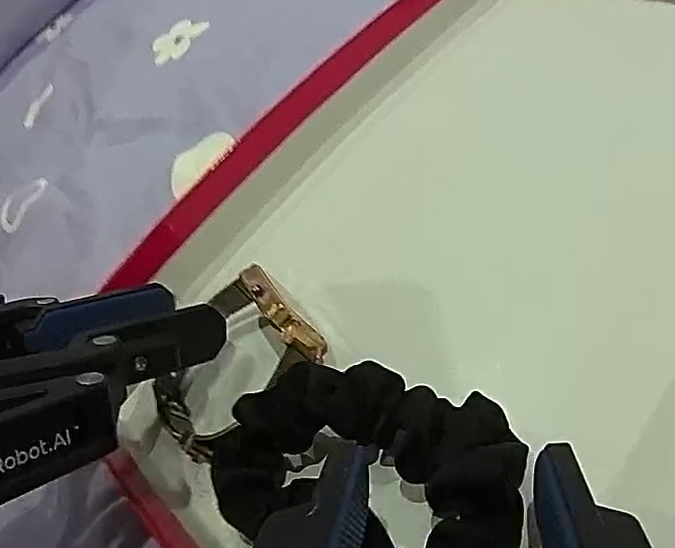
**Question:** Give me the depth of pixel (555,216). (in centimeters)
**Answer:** Around 18.6cm.

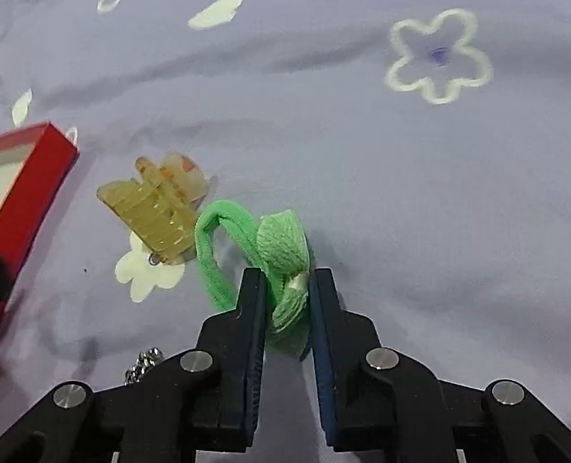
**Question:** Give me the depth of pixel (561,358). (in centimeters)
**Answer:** Around 9.6cm.

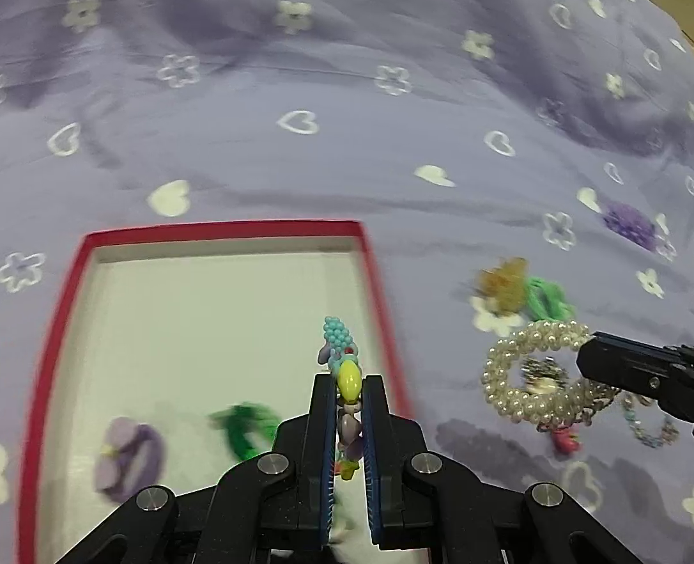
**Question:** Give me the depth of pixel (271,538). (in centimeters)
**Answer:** Around 6.5cm.

